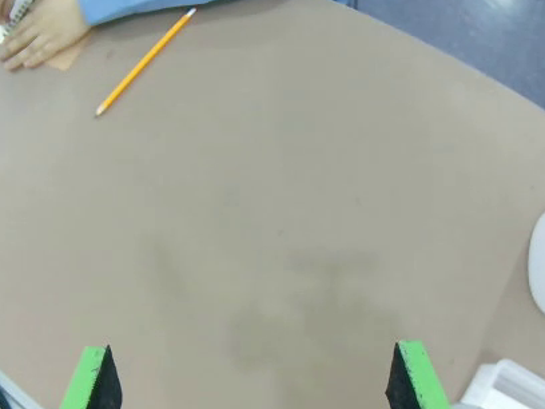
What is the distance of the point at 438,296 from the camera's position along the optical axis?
1.565 feet

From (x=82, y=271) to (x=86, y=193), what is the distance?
0.093 meters

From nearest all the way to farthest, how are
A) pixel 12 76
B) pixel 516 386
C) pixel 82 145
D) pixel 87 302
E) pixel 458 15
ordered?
pixel 516 386 < pixel 87 302 < pixel 82 145 < pixel 12 76 < pixel 458 15

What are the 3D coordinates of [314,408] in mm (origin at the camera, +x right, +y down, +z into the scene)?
(44, 209, 467)

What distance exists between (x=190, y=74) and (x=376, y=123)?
0.735ft

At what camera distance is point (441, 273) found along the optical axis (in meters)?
0.481

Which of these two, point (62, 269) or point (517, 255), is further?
point (62, 269)

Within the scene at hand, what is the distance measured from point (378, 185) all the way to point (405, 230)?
0.184ft

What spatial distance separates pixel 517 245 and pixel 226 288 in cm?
31.8

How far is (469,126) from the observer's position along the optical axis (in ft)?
1.676

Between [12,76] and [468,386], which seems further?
[12,76]

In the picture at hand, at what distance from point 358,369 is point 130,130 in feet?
1.216

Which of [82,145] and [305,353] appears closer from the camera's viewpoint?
[305,353]

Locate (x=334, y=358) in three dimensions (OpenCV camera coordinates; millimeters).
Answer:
(64, 157, 475)

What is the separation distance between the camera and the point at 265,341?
19.15 inches

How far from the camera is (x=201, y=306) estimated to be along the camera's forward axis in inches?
19.70

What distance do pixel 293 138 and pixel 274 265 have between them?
0.140 m

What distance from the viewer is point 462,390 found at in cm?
45.4

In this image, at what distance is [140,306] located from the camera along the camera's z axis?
507mm

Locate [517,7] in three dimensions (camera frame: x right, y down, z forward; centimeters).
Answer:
(88.7, -71.7, 150.1)

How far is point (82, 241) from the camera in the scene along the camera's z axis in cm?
53.0

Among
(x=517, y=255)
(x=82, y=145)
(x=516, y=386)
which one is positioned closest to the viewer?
(x=516, y=386)

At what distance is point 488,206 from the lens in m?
0.490
